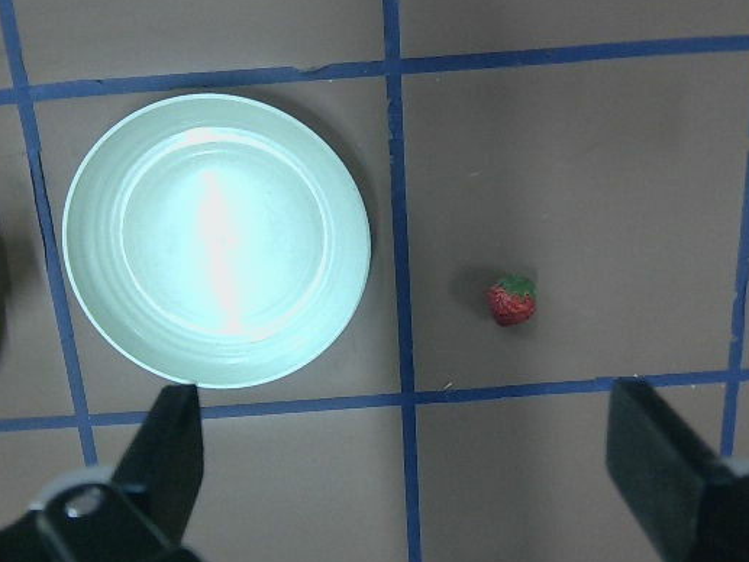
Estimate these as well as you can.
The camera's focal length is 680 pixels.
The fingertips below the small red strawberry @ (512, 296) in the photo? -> yes
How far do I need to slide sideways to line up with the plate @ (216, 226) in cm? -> 11.0 to the left
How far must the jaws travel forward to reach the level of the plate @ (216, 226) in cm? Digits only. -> 29.3
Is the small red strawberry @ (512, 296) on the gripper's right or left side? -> right
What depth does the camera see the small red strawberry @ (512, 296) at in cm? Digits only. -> 45.0
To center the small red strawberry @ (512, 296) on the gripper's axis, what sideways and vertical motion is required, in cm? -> 8.6 to the right and 6.3 down
